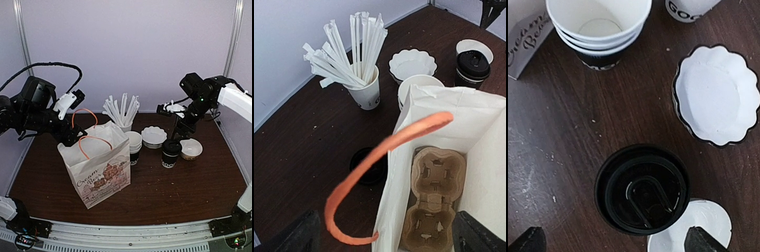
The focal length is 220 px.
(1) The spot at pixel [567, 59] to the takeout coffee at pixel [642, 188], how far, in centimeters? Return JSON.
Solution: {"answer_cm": 20.9}
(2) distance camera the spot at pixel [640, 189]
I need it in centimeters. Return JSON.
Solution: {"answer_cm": 18.0}
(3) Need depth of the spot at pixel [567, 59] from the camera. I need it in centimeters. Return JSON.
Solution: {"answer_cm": 29.0}
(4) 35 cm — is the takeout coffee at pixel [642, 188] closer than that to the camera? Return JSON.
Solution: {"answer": true}
